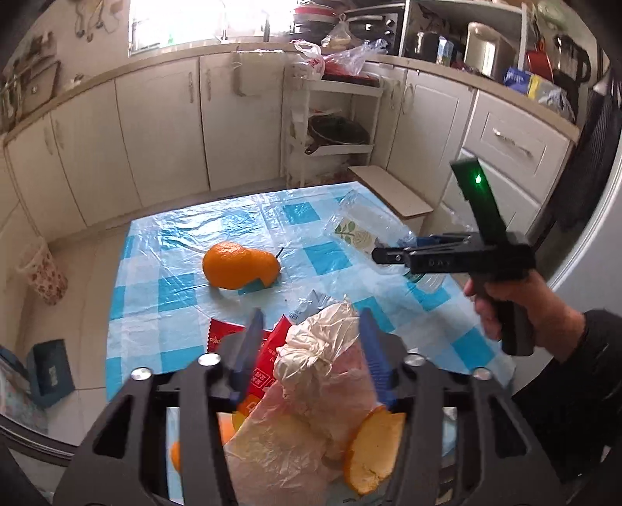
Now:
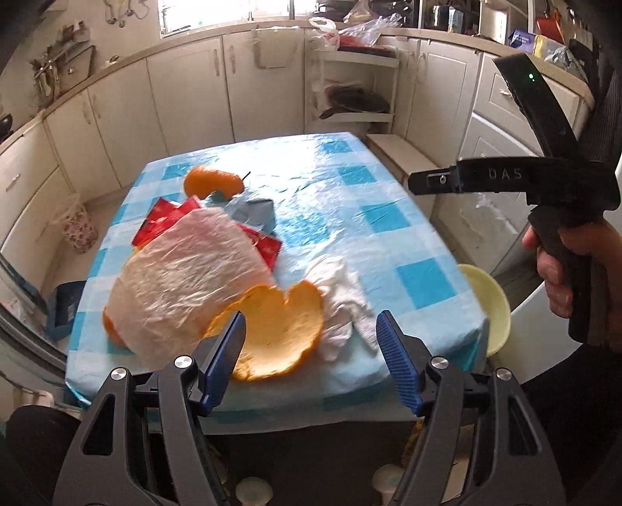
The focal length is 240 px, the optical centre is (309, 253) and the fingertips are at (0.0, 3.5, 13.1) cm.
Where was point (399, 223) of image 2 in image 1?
[443, 298]
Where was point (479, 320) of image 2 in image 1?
[513, 370]
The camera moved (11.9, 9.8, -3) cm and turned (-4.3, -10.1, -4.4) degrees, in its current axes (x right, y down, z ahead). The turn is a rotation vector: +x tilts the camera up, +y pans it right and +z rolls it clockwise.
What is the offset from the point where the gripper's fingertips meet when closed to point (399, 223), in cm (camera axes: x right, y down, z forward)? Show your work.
In image 1: (443, 298)
Lens distortion: too large to triangulate
Estimated depth: about 30.7 cm
Right of the camera: about 12.2 cm
Down from the camera: about -4.0 cm
From the fingertips = (right, down, depth) - fingertips = (12.2, -4.0, 30.7) - (0.0, 3.5, 13.1) = (12.2, -7.5, 17.6) cm
Would the fingertips close on that exact spot? no
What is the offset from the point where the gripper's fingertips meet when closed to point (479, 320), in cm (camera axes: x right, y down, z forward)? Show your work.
In image 1: (513, 370)
Lens distortion: too large to triangulate
Estimated depth: about 19.9 cm
Right of the camera: about 18.0 cm
Down from the camera: about 7.2 cm
From the fingertips = (right, down, depth) - fingertips = (18.0, 7.2, 19.9) - (0.0, 3.5, 13.1) = (18.0, 3.7, 6.8) cm
Would the fingertips close on that exact spot? no
